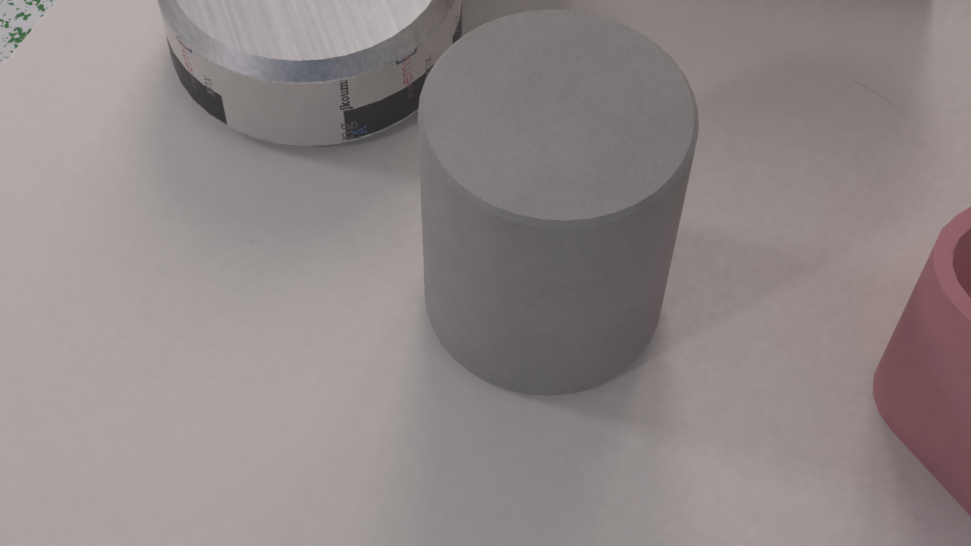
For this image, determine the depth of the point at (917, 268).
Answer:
40.1 cm.
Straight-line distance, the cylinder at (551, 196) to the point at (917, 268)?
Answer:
13.2 cm.
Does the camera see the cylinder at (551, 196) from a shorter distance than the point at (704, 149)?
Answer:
Yes.
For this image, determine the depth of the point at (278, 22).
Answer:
39.9 cm.
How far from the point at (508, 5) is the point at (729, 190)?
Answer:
9.1 cm.
